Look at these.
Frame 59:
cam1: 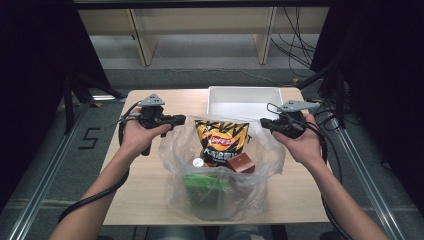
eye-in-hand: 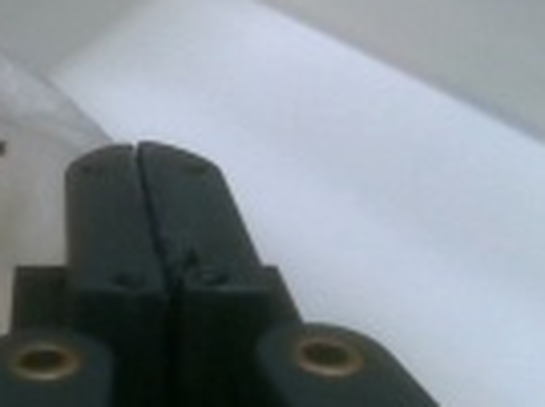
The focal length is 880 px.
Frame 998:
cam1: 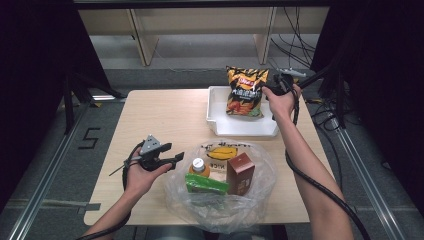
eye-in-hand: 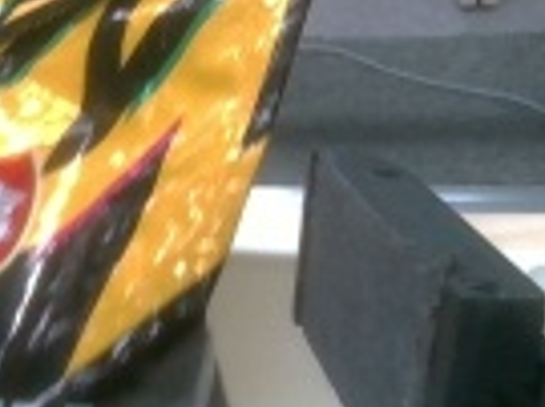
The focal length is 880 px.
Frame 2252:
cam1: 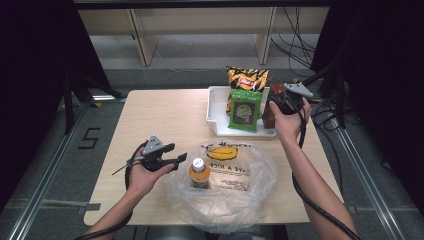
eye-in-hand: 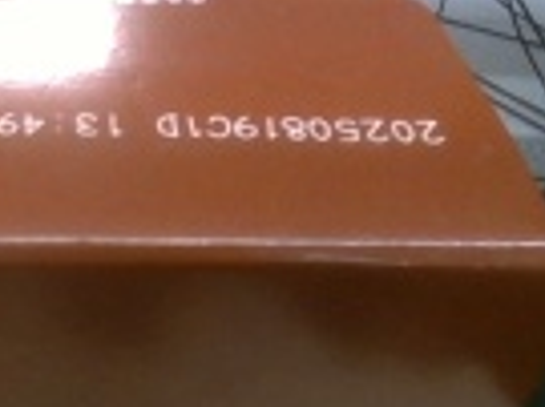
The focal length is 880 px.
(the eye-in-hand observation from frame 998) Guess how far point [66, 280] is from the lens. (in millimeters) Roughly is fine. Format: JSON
{"value_mm": 150}
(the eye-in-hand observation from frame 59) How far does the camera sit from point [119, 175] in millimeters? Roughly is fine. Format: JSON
{"value_mm": 109}
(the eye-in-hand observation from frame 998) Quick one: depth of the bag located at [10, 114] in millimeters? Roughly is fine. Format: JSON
{"value_mm": 167}
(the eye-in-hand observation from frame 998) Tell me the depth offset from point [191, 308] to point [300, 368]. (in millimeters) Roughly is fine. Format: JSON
{"value_mm": 117}
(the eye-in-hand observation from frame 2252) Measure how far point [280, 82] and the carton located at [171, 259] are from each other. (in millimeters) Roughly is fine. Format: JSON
{"value_mm": 25}
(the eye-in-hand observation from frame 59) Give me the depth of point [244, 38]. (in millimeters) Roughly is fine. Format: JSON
{"value_mm": 426}
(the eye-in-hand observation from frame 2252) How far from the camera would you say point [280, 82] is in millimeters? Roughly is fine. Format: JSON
{"value_mm": 82}
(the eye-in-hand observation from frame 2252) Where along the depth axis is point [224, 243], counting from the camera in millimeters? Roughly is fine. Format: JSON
{"value_mm": 66}
